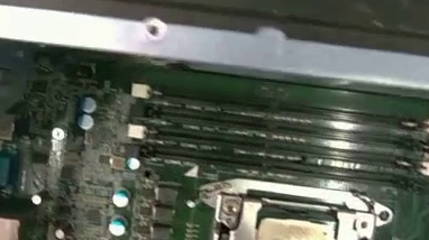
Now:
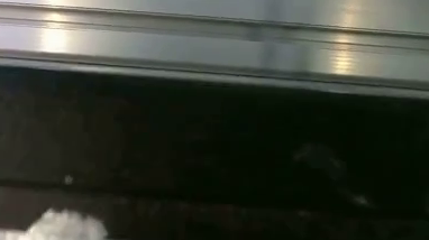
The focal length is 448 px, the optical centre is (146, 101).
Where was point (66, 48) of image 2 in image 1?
hidden
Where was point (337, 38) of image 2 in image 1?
hidden
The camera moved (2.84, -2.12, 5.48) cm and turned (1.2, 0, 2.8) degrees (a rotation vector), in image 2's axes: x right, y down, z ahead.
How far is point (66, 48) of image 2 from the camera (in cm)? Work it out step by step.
Match in image 1: hidden, so can't triangulate
Depth: about 21.0 cm
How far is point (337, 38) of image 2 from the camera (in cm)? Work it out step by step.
Match in image 1: hidden, so can't triangulate
Depth: about 20.7 cm
